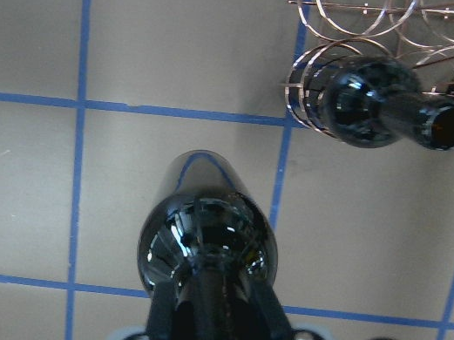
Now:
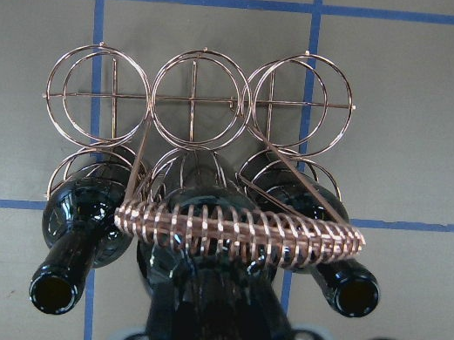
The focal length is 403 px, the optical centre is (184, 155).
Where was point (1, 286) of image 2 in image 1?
hidden
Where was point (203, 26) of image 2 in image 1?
out of view
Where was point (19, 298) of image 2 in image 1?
hidden
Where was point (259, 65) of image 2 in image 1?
out of view
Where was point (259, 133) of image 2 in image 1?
out of view
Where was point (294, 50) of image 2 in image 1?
out of view
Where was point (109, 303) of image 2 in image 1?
[293, 221]
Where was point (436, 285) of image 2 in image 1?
out of view
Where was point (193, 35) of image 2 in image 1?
out of view
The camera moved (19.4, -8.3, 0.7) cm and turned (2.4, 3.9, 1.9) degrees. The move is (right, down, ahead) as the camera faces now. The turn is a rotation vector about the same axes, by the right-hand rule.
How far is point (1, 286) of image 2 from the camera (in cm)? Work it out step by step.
In image 1: hidden, so can't triangulate
Depth by eye ≈ 48.4 cm
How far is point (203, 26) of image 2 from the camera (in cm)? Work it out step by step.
In image 1: out of view, so can't triangulate
Depth by eye ≈ 43.9 cm
